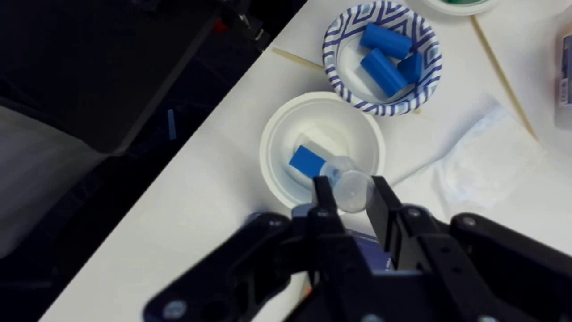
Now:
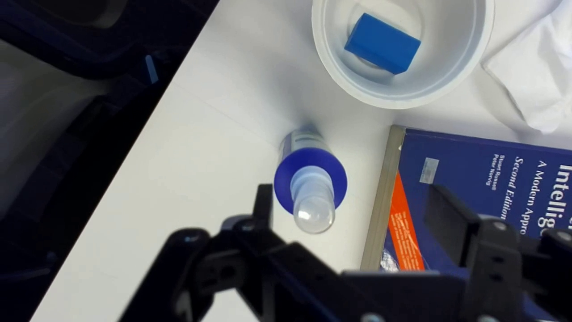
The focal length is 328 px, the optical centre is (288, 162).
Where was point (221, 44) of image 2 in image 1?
[205, 147]
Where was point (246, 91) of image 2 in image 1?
[218, 182]
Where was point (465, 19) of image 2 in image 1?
[371, 159]
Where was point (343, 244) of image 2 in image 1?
[276, 308]
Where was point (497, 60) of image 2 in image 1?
[399, 186]
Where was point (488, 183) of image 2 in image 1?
hidden
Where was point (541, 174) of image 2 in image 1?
hidden
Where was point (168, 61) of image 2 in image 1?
[189, 114]
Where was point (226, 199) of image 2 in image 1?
[192, 258]
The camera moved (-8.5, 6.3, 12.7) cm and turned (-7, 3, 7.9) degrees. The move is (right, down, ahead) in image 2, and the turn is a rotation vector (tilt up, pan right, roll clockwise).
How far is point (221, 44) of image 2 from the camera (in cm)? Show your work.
In image 1: (205, 147)
Lens distortion: small
With the camera's turn undone = (205, 147) rotated by (7, -3, -7.9) degrees = (181, 119)
Disparity in y = 119 - 44 = 75 px
Pixels from centre = 119 - 162 = -43 px
Depth = (focal length × move down - pixels from centre × move ahead) / disparity = (328 × 6.3 - (-43) × 12.7) / 75 = (2066.4 - (-546.1)) / 75 = 2612.5 / 75 = 34.8 cm
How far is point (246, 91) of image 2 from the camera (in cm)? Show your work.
In image 1: (218, 182)
Lens distortion: small
With the camera's turn undone = (218, 182) rotated by (7, -3, -7.9) degrees = (201, 153)
Disparity in y = 153 - 91 = 62 px
Pixels from centre = 153 - 162 = -9 px
Depth = (focal length × move down - pixels from centre × move ahead) / disparity = (328 × 6.3 - (-9) × 12.7) / 62 = (2066.4 - (-114.3)) / 62 = 2180.7 / 62 = 35.2 cm
